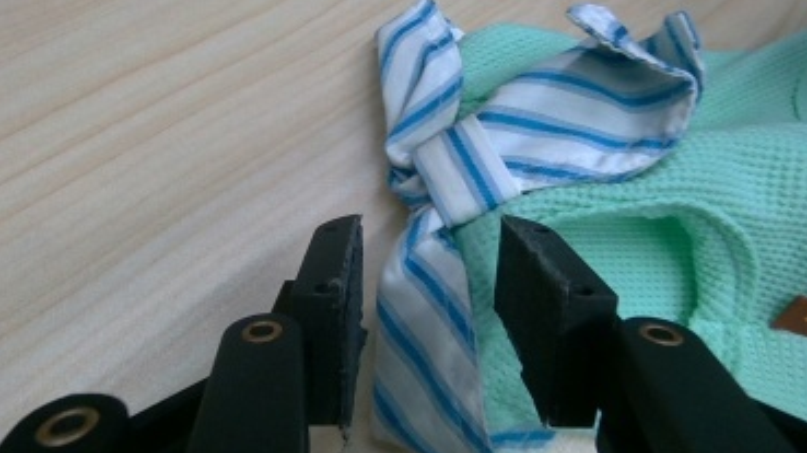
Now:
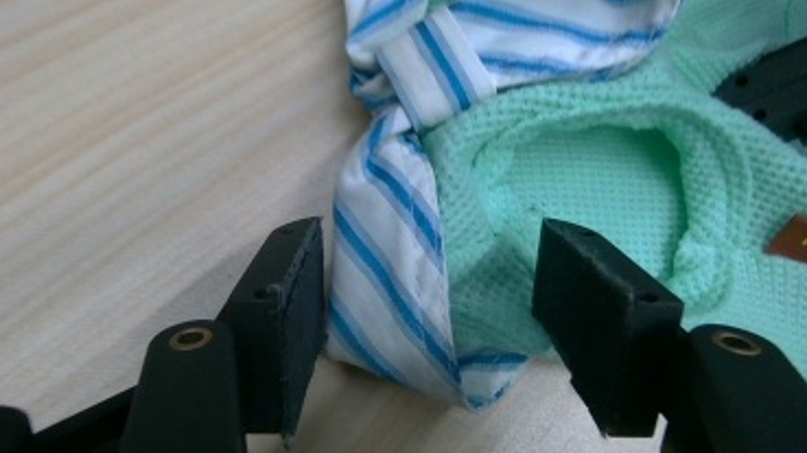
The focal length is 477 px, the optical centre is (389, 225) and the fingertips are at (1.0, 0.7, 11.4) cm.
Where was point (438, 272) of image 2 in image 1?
[471, 365]
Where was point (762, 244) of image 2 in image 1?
[768, 319]
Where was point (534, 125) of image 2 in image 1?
[555, 222]
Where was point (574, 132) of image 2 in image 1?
[592, 230]
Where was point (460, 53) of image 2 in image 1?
[486, 159]
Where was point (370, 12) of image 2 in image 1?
[407, 115]
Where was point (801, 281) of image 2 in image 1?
[806, 354]
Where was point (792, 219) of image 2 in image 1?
[796, 298]
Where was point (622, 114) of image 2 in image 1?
[636, 210]
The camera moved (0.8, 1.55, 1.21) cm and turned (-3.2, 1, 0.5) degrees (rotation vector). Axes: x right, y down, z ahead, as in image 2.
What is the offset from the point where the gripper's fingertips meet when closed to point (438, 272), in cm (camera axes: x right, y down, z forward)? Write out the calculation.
Match in image 1: (471, 365)
Lens distortion: small
Corrected for the turn = (471, 365) rotated by (3.2, -1, -0.5) degrees = (462, 335)
Parallax in y = 335 − 272 = 63 px
Pixels from centre = 335 − 225 = 110 px
Depth = (focal length × move down − pixels from centre × move ahead) ÷ parallax = (477 × 1.55 − 110 × 1.21) ÷ 63 = (739.35 − 133.1) ÷ 63 = 606.25 ÷ 63 = 9.6 cm
Right of the camera = (x − centre x) × depth ÷ focal length = (438 − 389) × 9.6 ÷ 477 = 1.0 cm
Down from the camera = (y − centre y) × depth ÷ focal length = (272 − 225) × 9.6 ÷ 477 = 0.9 cm
Offset = (right, down, depth) − fingertips = (1.0, 0.9, 9.6) − (1.0, 0.7, 11.4) = (0.0, 0.2, -1.8) cm
Between the fingers? yes
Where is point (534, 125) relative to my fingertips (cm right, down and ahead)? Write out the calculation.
Match in image 1: (555, 222)
Lens distortion: small
Corrected for the turn = (555, 222) rotated by (3.2, -1, -0.5) degrees = (546, 194)
Parallax in y = 194 − 125 = 69 px
Pixels from centre = 194 − 225 = -31 px
Depth = (focal length × move down − pixels from centre × move ahead) ÷ parallax = (477 × 1.55 − (-31) × 1.21) ÷ 69 = (739.35 − (-37.51)) ÷ 69 = 776.86 ÷ 69 = 11.3 cm
Right of the camera = (x − centre x) × depth ÷ focal length = (534 − 389) × 11.3 ÷ 477 = 3.4 cm
Down from the camera = (y − centre y) × depth ÷ focal length = (125 − 225) × 11.3 ÷ 477 = -2.4 cm
Offset = (right, down, depth) − fingertips = (3.4, -2.4, 11.3) − (1.0, 0.7, 11.4) = (2.4, -3.1, -0.1) cm
Between the fingers? no
